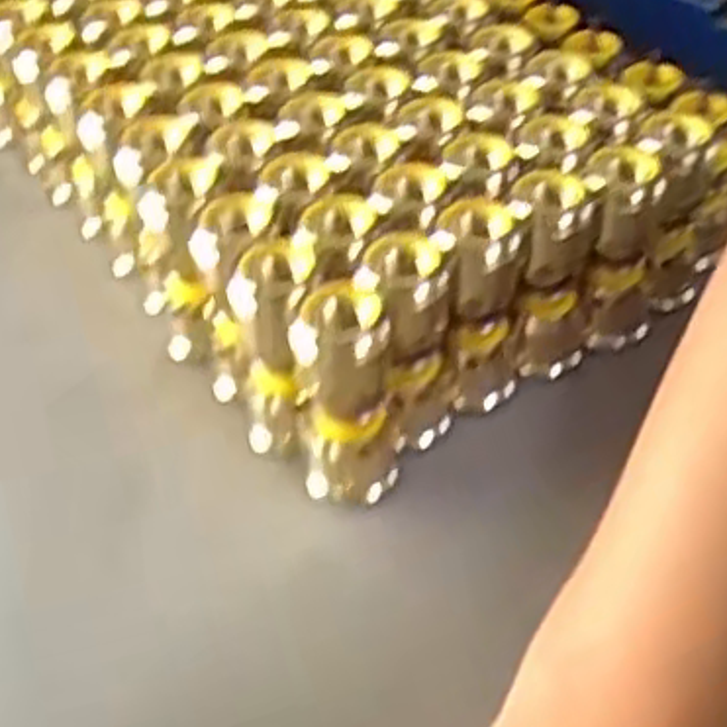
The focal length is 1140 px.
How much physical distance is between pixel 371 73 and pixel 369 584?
0.208 metres

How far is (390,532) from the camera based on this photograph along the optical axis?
394 millimetres

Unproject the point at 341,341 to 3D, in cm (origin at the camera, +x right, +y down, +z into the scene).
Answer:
(-0.7, -0.7, 35.3)

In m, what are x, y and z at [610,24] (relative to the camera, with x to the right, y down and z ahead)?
(0.116, -0.160, 0.531)

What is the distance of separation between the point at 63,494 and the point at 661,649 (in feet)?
0.782

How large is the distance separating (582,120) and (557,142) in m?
0.018

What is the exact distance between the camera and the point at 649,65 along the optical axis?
501 mm

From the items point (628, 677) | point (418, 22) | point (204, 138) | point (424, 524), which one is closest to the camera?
point (628, 677)

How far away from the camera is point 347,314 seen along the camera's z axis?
1.218 feet

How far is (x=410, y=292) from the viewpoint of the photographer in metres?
0.372

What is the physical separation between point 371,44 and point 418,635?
0.250 metres

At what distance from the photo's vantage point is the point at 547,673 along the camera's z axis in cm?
30.1

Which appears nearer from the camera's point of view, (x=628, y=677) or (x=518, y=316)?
(x=628, y=677)

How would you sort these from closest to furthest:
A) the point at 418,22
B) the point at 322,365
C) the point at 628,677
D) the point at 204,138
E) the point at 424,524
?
the point at 628,677
the point at 322,365
the point at 424,524
the point at 204,138
the point at 418,22

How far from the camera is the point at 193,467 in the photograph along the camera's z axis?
1.403ft

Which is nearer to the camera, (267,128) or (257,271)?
(257,271)

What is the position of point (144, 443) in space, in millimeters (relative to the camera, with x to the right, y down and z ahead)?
(-84, 31, 441)

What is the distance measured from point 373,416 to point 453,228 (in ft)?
0.234

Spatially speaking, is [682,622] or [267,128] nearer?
[682,622]

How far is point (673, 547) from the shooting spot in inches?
11.20

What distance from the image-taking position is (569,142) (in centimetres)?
42.8

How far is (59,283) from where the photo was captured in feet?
1.646

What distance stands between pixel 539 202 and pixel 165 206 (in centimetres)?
13.3
